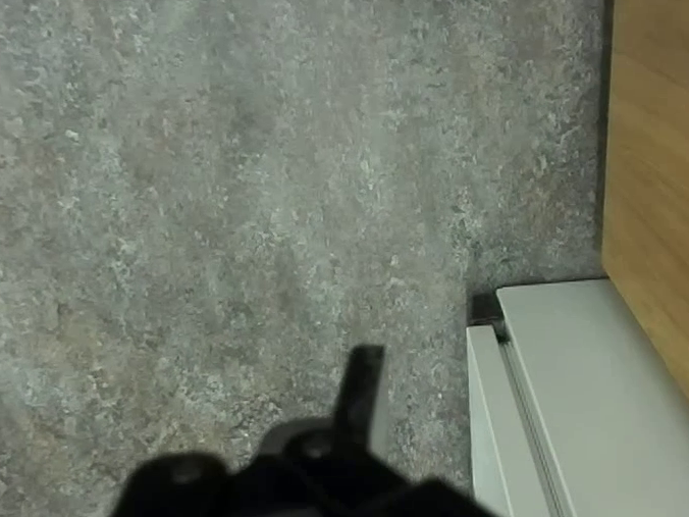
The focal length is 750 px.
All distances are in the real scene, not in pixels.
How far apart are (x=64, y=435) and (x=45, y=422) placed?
0.04 meters

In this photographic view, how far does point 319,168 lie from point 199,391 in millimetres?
431

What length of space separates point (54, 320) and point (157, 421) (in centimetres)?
23.0

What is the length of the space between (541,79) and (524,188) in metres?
0.15

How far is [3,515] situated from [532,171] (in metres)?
1.08

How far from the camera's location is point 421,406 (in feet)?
4.01

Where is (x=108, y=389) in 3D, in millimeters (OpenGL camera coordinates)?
(-374, -210, -1256)

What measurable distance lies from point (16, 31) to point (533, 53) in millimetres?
673

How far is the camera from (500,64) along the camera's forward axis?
1.00 m

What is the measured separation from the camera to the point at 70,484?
52.90 inches

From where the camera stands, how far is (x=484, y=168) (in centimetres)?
105.5

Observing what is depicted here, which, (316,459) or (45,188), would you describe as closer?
(316,459)

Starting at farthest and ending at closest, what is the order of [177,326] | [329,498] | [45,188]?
[177,326] → [45,188] → [329,498]

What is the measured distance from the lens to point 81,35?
103.0 cm

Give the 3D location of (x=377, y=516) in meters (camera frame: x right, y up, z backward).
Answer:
(0.004, -0.032, -0.092)

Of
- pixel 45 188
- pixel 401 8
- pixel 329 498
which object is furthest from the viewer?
pixel 45 188

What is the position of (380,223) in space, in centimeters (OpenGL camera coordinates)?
(5.5, 5.1, -110.1)

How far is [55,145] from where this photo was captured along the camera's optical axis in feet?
3.59

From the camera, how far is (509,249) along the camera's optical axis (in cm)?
109.7

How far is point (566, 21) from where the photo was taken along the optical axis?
0.97m

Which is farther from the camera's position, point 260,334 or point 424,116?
point 260,334

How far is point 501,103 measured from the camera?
1.02m

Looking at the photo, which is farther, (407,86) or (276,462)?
(407,86)
